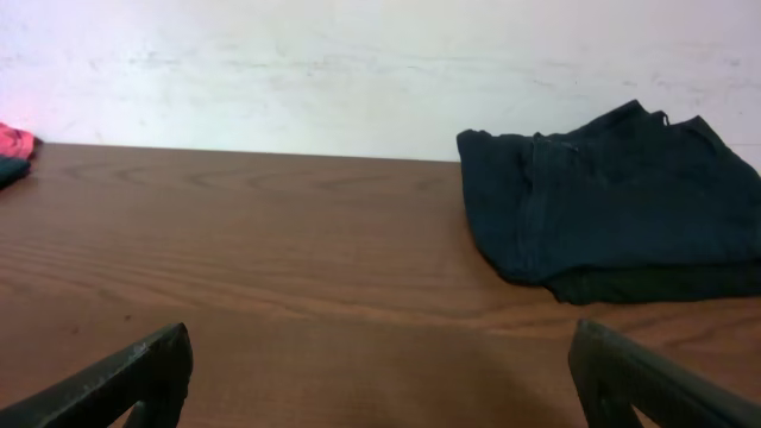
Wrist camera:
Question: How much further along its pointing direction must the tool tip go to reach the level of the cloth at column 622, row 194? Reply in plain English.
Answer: The axial distance from the jaws to the cloth at column 622, row 194 is 30.0 cm.

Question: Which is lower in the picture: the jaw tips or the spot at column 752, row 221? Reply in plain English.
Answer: In the picture, the jaw tips appear lower than the spot at column 752, row 221.

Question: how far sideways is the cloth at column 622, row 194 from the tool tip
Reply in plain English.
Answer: The left-right offset of the cloth at column 622, row 194 with respect to the end effector is 25.3 cm right.

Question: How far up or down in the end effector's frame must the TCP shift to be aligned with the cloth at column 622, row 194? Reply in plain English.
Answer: The up/down offset of the cloth at column 622, row 194 from the tool axis, in gripper coordinates, is 7.7 cm down.

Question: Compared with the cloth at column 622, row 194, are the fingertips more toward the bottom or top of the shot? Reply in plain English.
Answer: The fingertips are closer to the bottom edge than the cloth at column 622, row 194.

